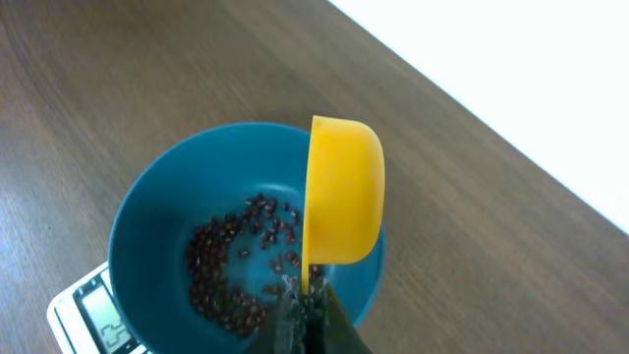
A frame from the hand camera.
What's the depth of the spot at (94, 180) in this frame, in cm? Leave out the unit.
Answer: 31.5
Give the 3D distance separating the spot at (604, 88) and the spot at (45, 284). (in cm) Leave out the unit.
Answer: 53.1
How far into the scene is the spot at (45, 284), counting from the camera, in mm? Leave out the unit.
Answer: 263
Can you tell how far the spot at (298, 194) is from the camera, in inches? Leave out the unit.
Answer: 11.0
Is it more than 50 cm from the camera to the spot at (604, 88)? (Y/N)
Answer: N.
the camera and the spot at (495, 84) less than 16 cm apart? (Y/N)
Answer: N.
